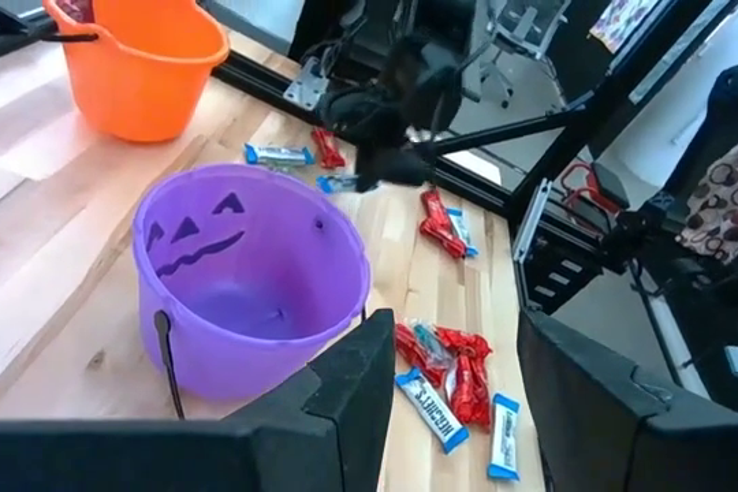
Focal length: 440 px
Is the purple bucket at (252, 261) on the gripper's right or left side?
Answer:
Left
How far does the hand need to go straight ahead to be even with the purple bucket?
Answer:
31.6 centimetres
